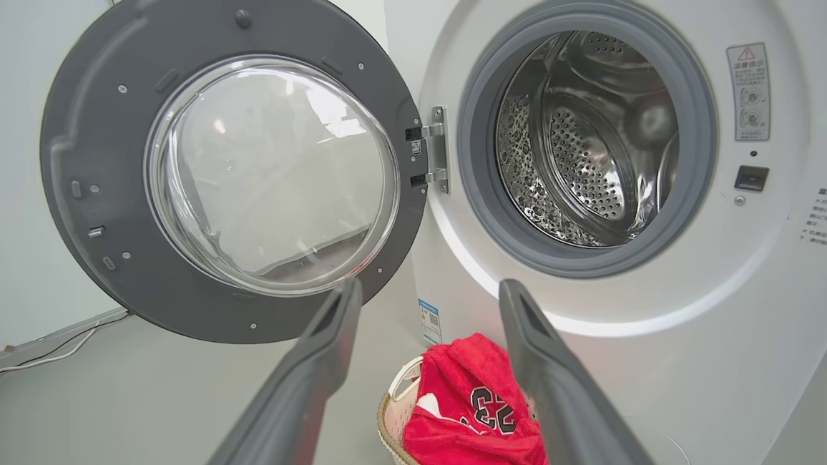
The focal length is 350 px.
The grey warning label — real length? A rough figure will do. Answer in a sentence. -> It measures roughly 8 centimeters.
